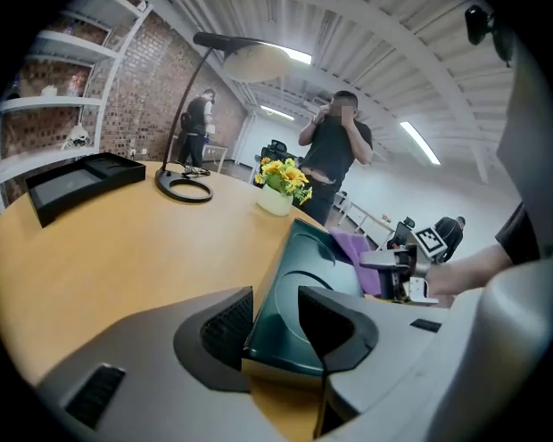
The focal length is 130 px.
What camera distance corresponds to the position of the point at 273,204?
0.449 meters

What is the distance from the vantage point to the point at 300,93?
106.90 inches

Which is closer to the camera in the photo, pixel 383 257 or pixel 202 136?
pixel 383 257

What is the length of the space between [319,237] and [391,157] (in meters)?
5.534

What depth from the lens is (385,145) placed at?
3304mm

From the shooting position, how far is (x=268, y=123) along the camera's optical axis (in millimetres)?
4287

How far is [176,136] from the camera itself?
1924 millimetres

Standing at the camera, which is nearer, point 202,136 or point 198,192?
point 198,192

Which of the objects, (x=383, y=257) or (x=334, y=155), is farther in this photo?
(x=334, y=155)

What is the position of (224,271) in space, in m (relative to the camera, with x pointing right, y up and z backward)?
(-0.082, -0.080, -0.198)

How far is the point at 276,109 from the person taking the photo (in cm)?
377.4

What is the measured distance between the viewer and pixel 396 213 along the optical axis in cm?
327.0

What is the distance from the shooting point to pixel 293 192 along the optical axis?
0.421 meters

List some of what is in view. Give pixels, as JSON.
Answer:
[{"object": "tray", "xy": [304, 258]}]

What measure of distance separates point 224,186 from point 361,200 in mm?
5257

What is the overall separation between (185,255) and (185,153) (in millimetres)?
2485

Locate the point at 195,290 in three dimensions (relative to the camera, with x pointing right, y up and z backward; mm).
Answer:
(-106, -92, -151)

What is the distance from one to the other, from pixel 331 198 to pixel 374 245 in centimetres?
382.0
